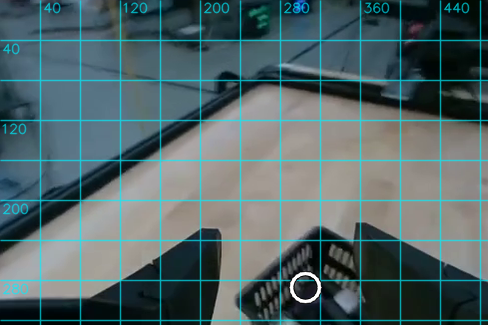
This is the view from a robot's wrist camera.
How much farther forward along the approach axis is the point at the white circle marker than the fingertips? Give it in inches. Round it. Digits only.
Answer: 5
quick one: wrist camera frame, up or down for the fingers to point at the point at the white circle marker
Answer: down
